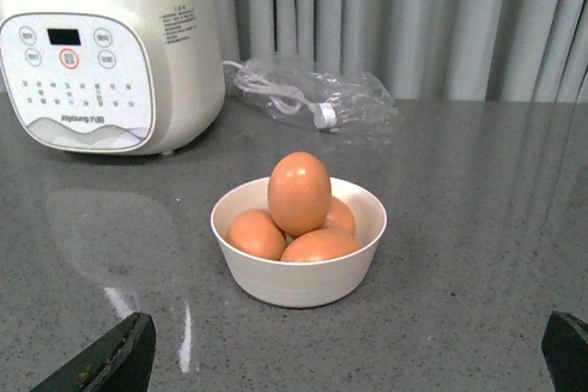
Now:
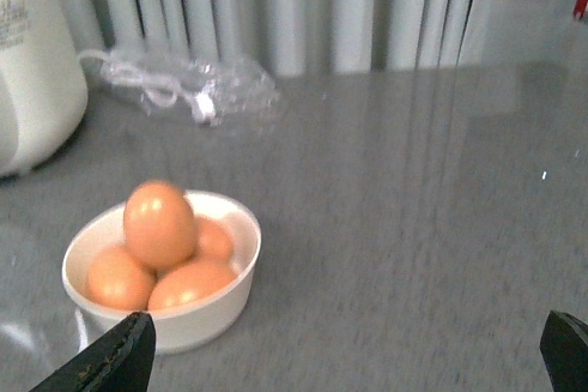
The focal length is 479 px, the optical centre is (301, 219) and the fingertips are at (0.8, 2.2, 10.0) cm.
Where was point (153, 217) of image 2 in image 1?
[297, 182]
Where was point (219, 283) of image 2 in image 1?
[345, 251]
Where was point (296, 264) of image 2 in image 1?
[411, 253]
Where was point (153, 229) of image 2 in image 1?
[296, 193]
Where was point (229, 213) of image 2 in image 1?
[355, 196]
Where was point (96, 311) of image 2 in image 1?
[239, 254]
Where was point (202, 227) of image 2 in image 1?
[331, 204]
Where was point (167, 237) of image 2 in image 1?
[306, 202]
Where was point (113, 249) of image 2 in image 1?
[253, 210]
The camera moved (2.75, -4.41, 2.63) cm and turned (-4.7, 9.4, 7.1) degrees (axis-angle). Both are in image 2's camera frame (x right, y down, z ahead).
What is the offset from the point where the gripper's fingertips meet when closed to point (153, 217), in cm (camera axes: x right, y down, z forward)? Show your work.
In image 1: (297, 182)
Lens distortion: small
With the camera's turn undone = (297, 182) rotated by (4.7, -9.4, -7.1) degrees = (210, 147)
Disparity in y = 147 - 217 = -70 px
Pixels from centre = 147 - 219 = -72 px
Depth = (focal length * move down - pixels from centre * move ahead) / disparity = (479 * (-4.41) - (-72) * 2.63) / (-70) = (-2112.39 - (-189.36)) / (-70) = -1923.03 / (-70) = 27.5 cm
Right of the camera = (x - centre x) * depth / focal length = (153 - 301) * 27.5 / 479 = -8.5 cm
Down from the camera = (y - centre y) * depth / focal length = (217 - 219) * 27.5 / 479 = -0.1 cm
Offset = (right, down, depth) - fingertips = (-8.5, -0.1, 27.5) - (0.8, 2.2, 10.0) = (-9.3, -2.3, 17.5) cm
Between the fingers? no
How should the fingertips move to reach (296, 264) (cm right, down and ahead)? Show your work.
In image 1: (411, 253)
Lens distortion: small
With the camera's turn undone = (411, 253) rotated by (4.7, -9.4, -7.1) degrees = (331, 205)
Disparity in y = 205 - 264 = -59 px
Pixels from centre = 205 - 219 = -14 px
Depth = (focal length * move down - pixels from centre * move ahead) / disparity = (479 * (-4.41) - (-14) * 2.63) / (-59) = (-2112.39 - (-36.82)) / (-59) = -2075.57 / (-59) = 35.2 cm
Right of the camera = (x - centre x) * depth / focal length = (296 - 301) * 35.2 / 479 = -0.4 cm
Down from the camera = (y - centre y) * depth / focal length = (264 - 219) * 35.2 / 479 = 3.3 cm
Offset = (right, down, depth) - fingertips = (-0.4, 3.3, 35.2) - (0.8, 2.2, 10.0) = (-1.2, 1.1, 25.2) cm
Between the fingers? no
